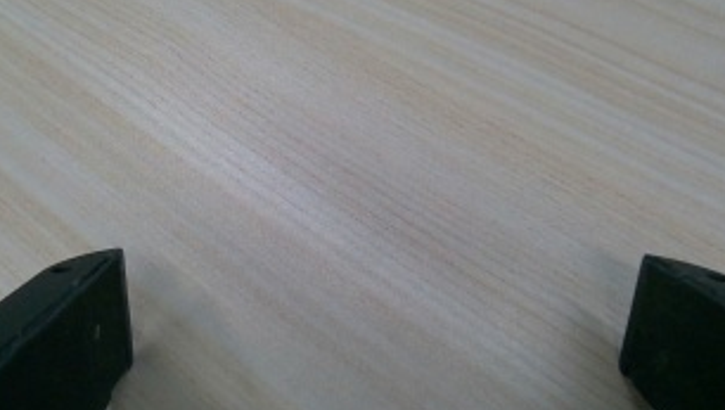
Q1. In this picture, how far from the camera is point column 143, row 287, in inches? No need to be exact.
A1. 4 in

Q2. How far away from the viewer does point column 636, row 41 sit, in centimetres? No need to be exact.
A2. 14 cm

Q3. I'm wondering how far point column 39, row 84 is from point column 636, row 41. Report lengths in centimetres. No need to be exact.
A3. 15 cm

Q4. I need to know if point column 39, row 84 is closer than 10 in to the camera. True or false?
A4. true

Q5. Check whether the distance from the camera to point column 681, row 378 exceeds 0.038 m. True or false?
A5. true

